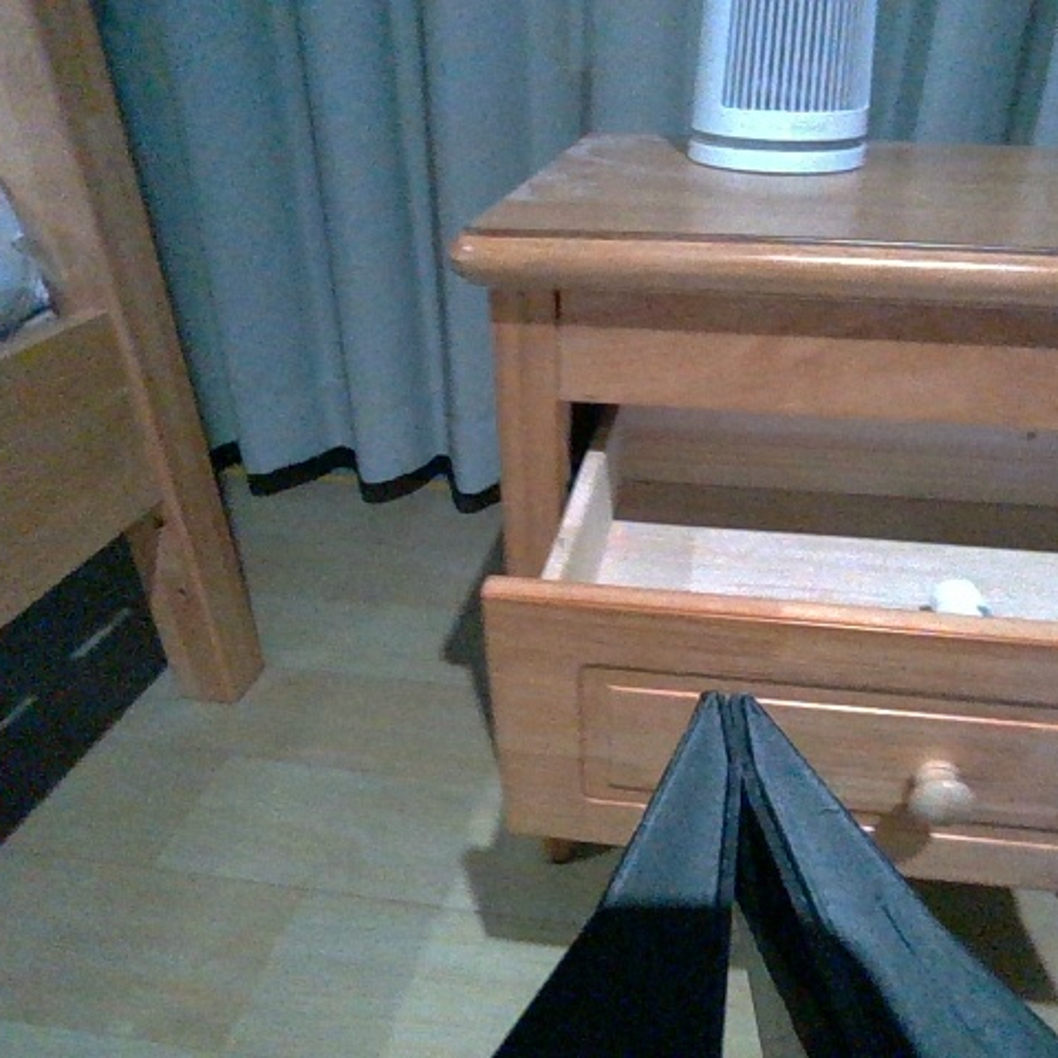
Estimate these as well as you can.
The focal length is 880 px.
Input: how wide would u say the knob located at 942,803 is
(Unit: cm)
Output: It's about 2.5 cm across.
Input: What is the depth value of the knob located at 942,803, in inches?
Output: Looks like 14.1 in.
